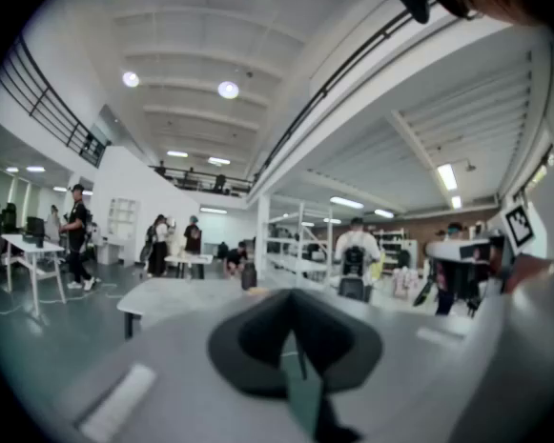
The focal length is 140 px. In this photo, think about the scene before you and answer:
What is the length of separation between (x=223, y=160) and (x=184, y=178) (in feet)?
10.567

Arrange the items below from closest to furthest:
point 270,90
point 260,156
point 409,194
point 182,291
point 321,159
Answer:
point 182,291, point 321,159, point 409,194, point 270,90, point 260,156

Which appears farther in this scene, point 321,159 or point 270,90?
point 270,90

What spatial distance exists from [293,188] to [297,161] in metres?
1.995

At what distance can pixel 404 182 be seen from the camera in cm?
266.7

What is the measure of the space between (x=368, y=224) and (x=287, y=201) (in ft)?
14.030

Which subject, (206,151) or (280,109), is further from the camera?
(206,151)

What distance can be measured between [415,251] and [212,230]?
27.021ft

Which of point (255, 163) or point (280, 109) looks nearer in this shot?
point (280, 109)

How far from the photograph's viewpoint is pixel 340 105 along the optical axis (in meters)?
1.208

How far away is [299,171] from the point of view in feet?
7.726

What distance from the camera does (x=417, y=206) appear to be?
4.229m

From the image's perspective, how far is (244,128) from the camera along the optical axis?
5.849 m

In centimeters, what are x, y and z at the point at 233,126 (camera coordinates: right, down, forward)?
(-206.5, -432.9, 573.0)

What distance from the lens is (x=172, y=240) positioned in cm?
370.4

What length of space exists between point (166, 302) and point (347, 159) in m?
2.996

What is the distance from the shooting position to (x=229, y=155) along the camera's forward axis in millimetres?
7988

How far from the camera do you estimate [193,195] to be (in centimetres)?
517.3

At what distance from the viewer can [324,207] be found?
5.212 metres

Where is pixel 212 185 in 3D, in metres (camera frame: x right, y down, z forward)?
(-2.819, -1.551, 5.885)

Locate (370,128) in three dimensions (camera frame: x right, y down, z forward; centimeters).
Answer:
(123.0, -125.5, 147.6)

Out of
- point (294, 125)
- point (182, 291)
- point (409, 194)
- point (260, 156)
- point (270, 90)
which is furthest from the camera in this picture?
point (260, 156)

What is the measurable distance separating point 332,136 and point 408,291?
375.4 cm
